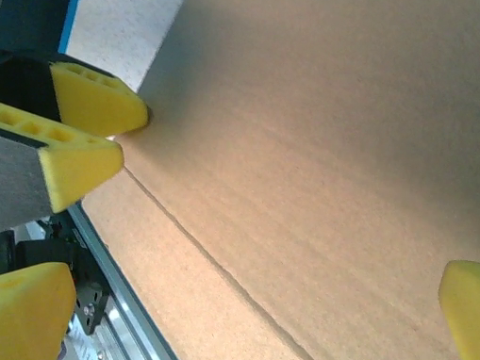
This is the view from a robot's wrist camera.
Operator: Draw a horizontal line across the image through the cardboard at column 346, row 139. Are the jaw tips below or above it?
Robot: below
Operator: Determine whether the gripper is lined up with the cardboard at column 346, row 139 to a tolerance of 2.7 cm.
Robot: nope
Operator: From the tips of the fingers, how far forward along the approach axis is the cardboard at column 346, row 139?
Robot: 7.1 cm
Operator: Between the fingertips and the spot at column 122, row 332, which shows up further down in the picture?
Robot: the spot at column 122, row 332
